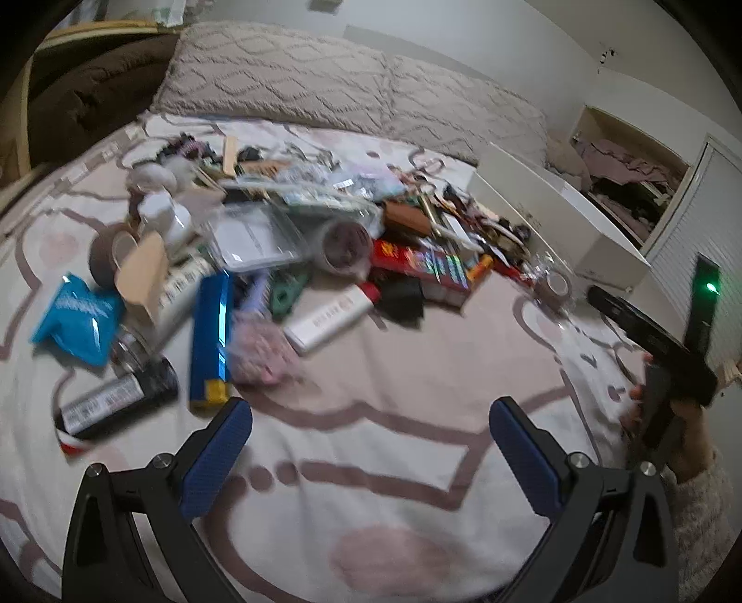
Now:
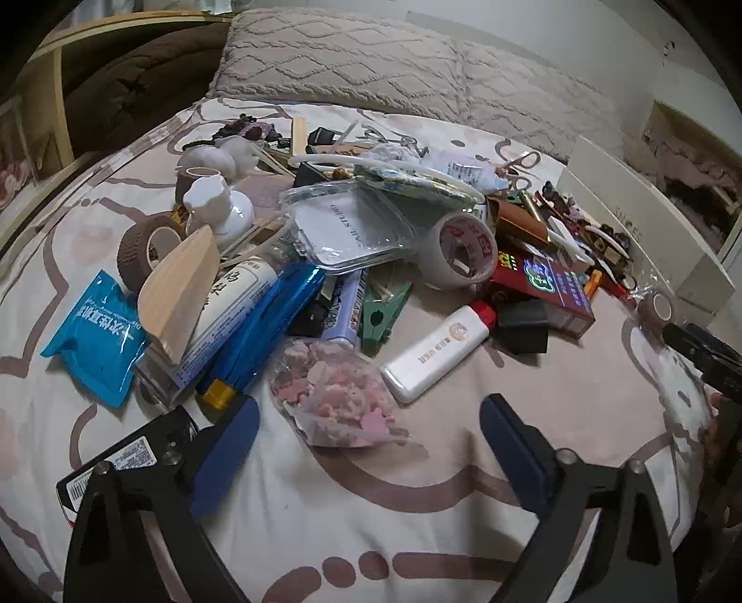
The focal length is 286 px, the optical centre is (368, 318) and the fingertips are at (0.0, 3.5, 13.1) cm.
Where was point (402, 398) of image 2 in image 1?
[300, 349]
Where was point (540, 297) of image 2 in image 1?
[418, 277]
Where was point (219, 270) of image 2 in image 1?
[168, 265]
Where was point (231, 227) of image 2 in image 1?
[174, 233]
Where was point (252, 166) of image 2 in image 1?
[190, 182]
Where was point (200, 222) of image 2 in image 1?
[151, 230]
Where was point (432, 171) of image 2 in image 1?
[334, 188]
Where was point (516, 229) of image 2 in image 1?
[404, 226]
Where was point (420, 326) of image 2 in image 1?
[318, 300]
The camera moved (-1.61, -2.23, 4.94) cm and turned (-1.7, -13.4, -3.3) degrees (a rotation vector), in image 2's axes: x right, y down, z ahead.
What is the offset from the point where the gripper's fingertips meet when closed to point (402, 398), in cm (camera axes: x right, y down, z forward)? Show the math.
In image 1: (300, 349)
Lens distortion: small
With the camera's turn undone = (300, 349) rotated by (1.7, 13.4, 3.3) degrees = (367, 338)
Shift in y = 338 - 398 = -60 px
Pixels from centre = 338 - 318 = 20 px
Depth = (focal length * move down - pixels from centre * move ahead) / shift = (286 * (-2.23) - 20 * 4.94) / (-60) = (-637.78 - 98.8) / (-60) = -736.58 / (-60) = 12.3 cm
Right of the camera = (x - centre x) * depth / focal length = (402 - 368) * 12.3 / 286 = 1.5 cm
Down from the camera = (y - centre y) * depth / focal length = (398 - 318) * 12.3 / 286 = 3.4 cm
Offset = (right, down, depth) - fingertips = (1.5, 3.4, 12.3) - (0.0, 3.5, 13.1) = (1.5, -0.1, -0.8) cm
Is that point where the fingertips would close? yes
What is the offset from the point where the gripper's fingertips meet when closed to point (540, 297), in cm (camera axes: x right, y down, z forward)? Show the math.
In image 1: (418, 277)
Lens distortion: too large to triangulate
Depth by eye ~ 15.1 cm
Right of the camera ~ 10.4 cm
Down from the camera ~ -1.3 cm
Offset = (right, down, depth) - fingertips = (10.4, -1.3, 15.1) - (0.0, 3.5, 13.1) = (10.4, -4.8, 2.0) cm
Is that point where the fingertips would close? no
